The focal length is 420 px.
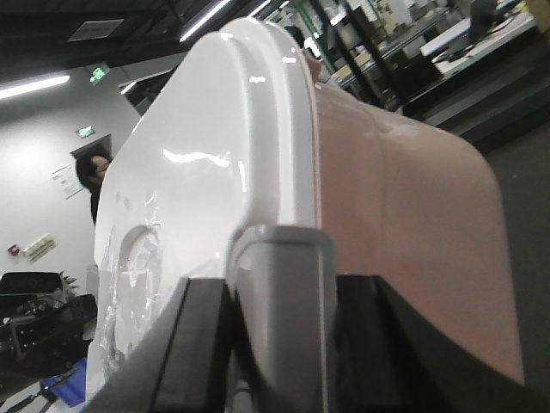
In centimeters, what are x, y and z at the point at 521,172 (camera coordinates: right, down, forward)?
(42.9, -3.4, 75.4)

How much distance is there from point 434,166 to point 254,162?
10.8 cm

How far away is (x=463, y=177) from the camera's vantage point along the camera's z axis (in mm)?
223

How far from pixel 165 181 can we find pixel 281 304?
0.12 m

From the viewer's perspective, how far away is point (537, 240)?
1.841 feet

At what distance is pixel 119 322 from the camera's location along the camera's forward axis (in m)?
0.25

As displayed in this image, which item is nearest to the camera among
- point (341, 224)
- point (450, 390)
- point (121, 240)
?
point (450, 390)

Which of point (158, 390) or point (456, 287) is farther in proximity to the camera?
point (456, 287)

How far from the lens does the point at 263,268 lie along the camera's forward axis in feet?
0.31

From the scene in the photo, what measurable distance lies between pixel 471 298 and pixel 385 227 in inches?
2.58

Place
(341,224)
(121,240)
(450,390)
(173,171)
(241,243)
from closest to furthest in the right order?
(450,390) < (241,243) < (341,224) < (173,171) < (121,240)

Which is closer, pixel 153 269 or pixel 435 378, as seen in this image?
pixel 435 378

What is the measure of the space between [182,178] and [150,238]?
0.187 ft

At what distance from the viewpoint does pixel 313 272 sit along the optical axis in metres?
0.10

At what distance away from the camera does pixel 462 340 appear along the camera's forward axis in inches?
7.86

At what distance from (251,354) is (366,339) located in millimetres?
25

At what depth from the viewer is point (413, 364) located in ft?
0.25

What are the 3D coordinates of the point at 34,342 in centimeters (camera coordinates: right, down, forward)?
(-18.6, 11.7, 33.8)

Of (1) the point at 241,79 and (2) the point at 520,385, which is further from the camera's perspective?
(1) the point at 241,79

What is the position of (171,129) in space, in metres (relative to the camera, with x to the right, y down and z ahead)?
(-0.052, -0.032, 0.218)

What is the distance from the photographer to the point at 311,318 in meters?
0.09

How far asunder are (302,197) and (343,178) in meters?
0.03

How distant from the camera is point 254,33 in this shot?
17.8cm
